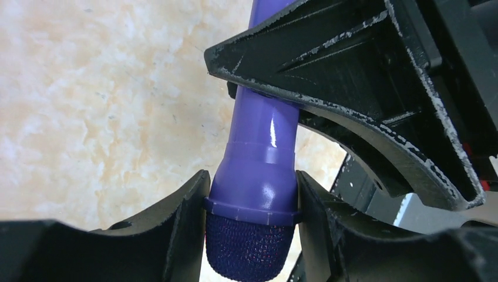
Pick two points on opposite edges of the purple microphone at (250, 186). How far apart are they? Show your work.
True size ≈ 4.1 cm
Opposite edges: (215, 176), (297, 200)
Size in pixels = √((297 - 215)² + (200 - 176)²) = 85 px
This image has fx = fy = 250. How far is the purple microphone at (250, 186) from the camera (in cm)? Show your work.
Depth = focal length · true size / size in pixels = 250 · 4.1 / 85 = 12.1 cm
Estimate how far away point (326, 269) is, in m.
0.08
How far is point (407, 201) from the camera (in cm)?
38.5
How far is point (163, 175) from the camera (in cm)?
30.3
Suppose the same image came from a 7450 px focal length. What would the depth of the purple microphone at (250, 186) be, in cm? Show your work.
Depth = focal length · true size / size in pixels = 7450 · 4.1 / 85 = 359.4 cm
